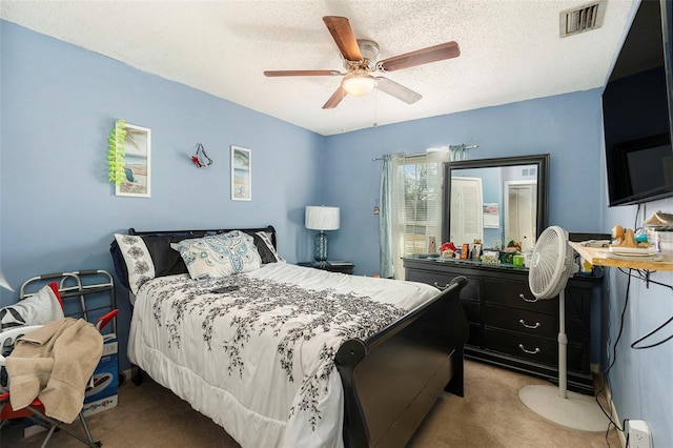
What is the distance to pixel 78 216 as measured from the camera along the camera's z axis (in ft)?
7.47

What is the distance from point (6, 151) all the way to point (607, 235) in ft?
14.4

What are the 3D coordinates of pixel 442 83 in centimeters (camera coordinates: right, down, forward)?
(95, -126, 273)

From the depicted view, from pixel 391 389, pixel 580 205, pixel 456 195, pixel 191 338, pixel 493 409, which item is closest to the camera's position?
pixel 391 389

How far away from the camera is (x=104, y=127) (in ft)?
7.86

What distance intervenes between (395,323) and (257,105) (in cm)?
291

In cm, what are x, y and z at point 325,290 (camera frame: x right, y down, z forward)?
(-8, 48, 220)

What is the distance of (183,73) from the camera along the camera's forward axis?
104 inches

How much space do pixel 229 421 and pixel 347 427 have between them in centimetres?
72

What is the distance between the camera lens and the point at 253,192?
357 cm

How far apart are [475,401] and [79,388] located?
2.45 metres

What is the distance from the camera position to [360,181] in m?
4.21

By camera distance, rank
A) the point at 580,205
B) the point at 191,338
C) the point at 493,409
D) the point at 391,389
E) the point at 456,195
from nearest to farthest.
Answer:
the point at 391,389
the point at 191,338
the point at 493,409
the point at 580,205
the point at 456,195

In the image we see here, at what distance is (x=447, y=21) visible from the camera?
1884mm

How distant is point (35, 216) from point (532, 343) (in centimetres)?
390

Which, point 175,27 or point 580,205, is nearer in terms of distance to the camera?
point 175,27

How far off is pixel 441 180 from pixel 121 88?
10.5 ft

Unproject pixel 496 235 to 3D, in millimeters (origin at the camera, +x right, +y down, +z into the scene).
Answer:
(1651, 114, 3143)

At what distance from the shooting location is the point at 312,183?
442 centimetres

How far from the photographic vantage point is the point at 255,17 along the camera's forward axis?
1864 millimetres

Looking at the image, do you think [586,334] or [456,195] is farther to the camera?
[456,195]

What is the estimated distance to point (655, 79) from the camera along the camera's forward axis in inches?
39.8

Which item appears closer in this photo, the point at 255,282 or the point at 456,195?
the point at 255,282
